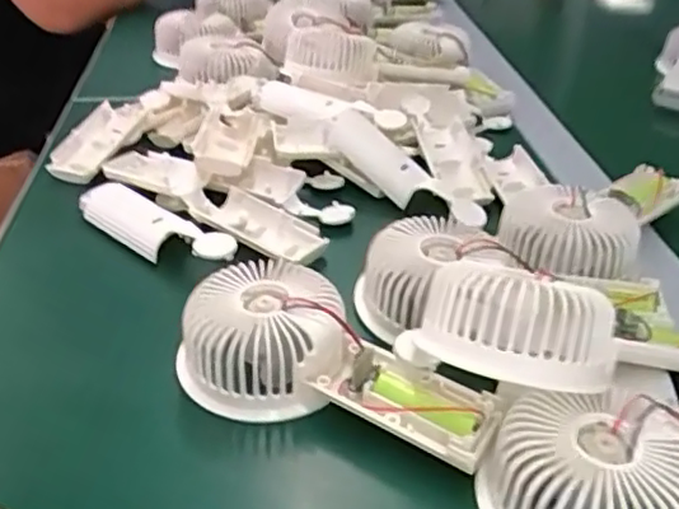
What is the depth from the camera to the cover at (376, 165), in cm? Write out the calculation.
Opposite edges: (326, 119), (412, 195)
Actual size across the line of sight ≈ 8.2 cm
Size in pixels = √((412 - 326)² + (195 - 119)²) = 115 px
Focal length ≈ 720 px
Distance = focal length · actual size / size in pixels = 720 · 8.2 / 115 = 51.3 cm
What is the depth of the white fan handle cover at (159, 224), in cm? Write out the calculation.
Opposite edges: (84, 192), (230, 260)
Actual size across the line of sight ≈ 10.2 cm
Size in pixels = √((230 - 84)² + (260 - 192)²) = 161 px
Distance = focal length · actual size / size in pixels = 720 · 10.2 / 161 = 45.6 cm
